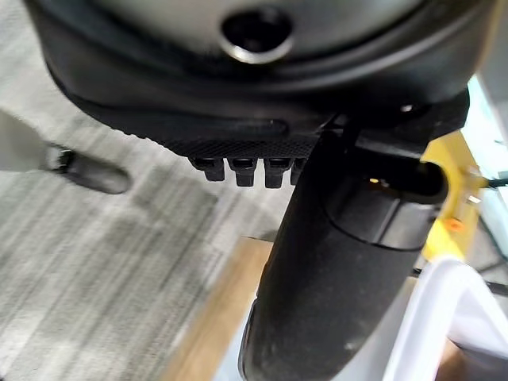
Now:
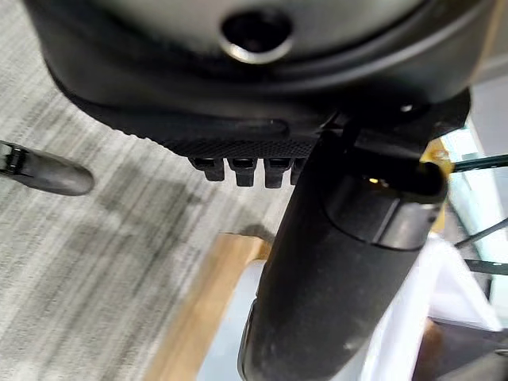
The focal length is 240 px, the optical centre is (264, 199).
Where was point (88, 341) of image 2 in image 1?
[118, 328]
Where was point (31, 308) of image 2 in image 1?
[71, 293]
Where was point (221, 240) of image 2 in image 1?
[243, 242]
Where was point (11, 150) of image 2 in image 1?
[62, 152]
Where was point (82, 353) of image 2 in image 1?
[113, 339]
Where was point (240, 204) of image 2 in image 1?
[263, 210]
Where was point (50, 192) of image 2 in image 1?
[93, 190]
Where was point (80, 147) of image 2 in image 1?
[121, 150]
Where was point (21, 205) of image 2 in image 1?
[68, 200]
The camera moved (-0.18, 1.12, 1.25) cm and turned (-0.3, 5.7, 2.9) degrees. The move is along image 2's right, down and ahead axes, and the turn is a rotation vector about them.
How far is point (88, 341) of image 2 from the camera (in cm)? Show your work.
In image 1: (118, 328)
Lens distortion: small
With the camera's turn undone = (118, 328) rotated by (0.3, -5.7, -2.9) degrees = (91, 343)
Parallax in x = 91 - 88 = 3 px, too small to triangulate
Depth by eye ~ 45.2 cm
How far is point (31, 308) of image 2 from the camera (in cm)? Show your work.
In image 1: (71, 293)
Lens distortion: small
With the camera's turn undone = (71, 293) rotated by (0.3, -5.7, -2.9) degrees = (34, 311)
Parallax in x = 34 - 31 = 3 px, too small to triangulate
Depth by eye ~ 41.4 cm
